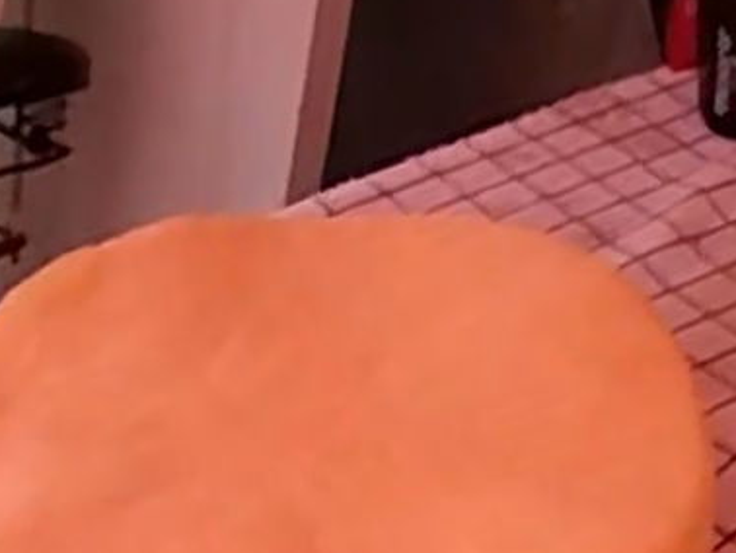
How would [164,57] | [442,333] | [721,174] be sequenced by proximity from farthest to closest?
1. [164,57]
2. [721,174]
3. [442,333]

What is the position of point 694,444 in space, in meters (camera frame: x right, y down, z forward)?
(0.144, 0.074, 0.655)

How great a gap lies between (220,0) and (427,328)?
0.743 meters

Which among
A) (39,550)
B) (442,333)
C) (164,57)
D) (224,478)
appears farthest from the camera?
(164,57)

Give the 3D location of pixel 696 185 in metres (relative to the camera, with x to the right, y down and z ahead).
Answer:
(0.215, -0.059, 0.981)

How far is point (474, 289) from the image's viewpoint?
2.531 feet

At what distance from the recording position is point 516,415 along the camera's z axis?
0.689 m

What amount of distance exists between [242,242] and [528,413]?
20.2cm

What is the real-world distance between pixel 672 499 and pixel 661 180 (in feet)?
1.343

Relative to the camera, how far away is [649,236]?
3.033ft

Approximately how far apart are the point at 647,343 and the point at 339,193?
1.110ft

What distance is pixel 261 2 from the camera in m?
1.376

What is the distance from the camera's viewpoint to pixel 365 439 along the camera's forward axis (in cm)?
68.7

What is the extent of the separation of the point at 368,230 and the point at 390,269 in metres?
0.048

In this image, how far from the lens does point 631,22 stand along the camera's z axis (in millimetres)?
1525

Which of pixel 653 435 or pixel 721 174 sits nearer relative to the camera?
pixel 653 435

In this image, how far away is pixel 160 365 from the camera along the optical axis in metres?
0.743

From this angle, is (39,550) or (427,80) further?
(427,80)

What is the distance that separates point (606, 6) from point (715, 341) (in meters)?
0.765

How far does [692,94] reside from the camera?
3.473 feet

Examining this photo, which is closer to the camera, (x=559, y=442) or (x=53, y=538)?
(x=53, y=538)

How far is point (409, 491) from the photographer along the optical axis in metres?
0.652

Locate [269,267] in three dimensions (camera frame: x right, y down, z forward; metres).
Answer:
(-0.051, -0.004, 0.791)
